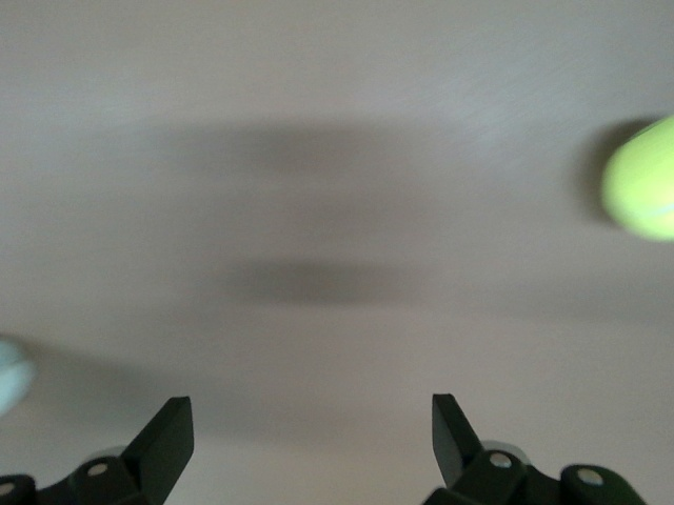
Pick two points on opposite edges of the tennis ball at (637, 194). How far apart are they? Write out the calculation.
Physical span ≈ 5.8 cm
Endpoints: (637, 134), (637, 234)
Apparent span = 234 - 134 = 100 px
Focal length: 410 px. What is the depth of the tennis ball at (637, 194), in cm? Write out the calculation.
Depth = focal length * physical span / apparent span = 410 * 5.8 / 100 = 23.8 cm
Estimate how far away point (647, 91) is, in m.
0.237
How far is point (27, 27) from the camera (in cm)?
28.0
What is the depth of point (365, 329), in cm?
30.8
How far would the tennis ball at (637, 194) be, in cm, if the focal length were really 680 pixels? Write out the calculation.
Depth = focal length * physical span / apparent span = 680 * 5.8 / 100 = 39.4 cm
